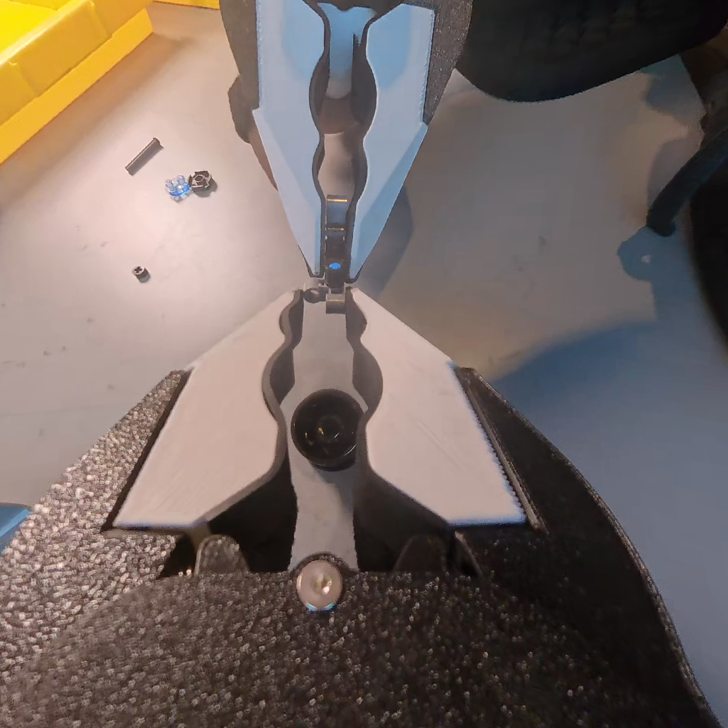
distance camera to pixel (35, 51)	23.4 centimeters
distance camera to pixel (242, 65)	13.1 centimeters
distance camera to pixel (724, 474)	16.8 centimeters
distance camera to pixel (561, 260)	20.7 centimeters
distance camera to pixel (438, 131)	24.8 centimeters
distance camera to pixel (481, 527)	6.7 centimeters
